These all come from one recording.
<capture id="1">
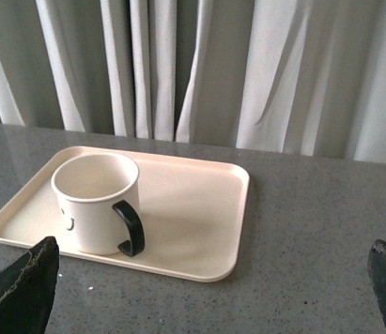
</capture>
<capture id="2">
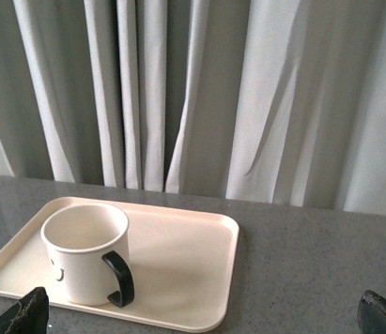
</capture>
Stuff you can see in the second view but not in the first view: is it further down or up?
Up

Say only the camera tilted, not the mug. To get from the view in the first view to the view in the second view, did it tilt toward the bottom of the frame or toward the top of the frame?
Toward the top of the frame

